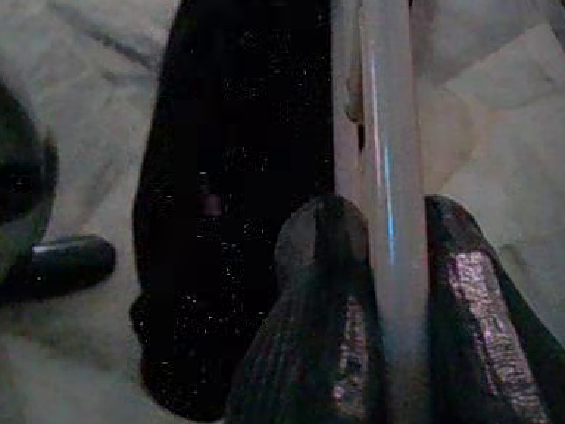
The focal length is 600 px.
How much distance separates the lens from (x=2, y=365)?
2.261 feet

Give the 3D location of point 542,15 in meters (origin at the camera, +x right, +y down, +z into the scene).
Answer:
(0.492, -0.373, 1.072)

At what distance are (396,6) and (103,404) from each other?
0.689 m

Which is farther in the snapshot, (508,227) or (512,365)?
(508,227)

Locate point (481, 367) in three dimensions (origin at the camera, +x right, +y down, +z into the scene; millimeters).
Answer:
(20, 16, 59)

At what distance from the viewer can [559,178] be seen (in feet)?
2.946

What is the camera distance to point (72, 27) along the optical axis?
0.914 meters

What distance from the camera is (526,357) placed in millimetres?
60

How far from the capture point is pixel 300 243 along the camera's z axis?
0.075m

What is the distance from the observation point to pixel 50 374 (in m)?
0.694

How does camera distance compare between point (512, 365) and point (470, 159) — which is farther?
point (470, 159)

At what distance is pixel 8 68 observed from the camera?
1.229ft

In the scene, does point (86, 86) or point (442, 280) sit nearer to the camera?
point (442, 280)

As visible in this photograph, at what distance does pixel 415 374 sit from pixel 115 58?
90.3 centimetres

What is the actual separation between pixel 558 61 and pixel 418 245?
1.094 metres

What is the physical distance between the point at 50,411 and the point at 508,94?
807 mm

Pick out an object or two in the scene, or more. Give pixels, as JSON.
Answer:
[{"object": "white hanger", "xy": [386, 62]}]

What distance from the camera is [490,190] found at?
0.877 metres
